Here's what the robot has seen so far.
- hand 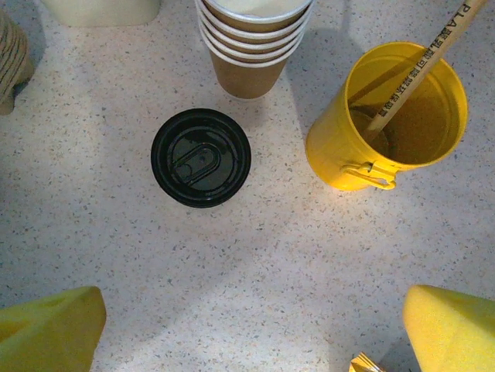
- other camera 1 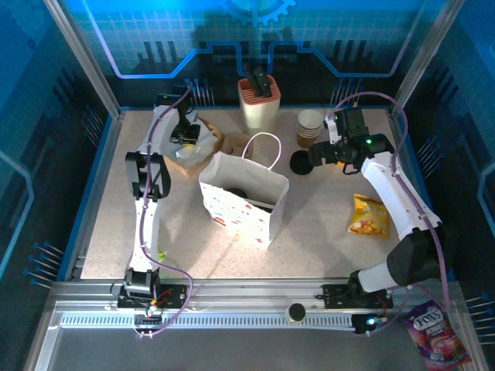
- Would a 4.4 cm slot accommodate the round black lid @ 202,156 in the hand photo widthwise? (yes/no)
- no
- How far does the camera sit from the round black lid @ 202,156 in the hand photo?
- approximately 28.9 cm
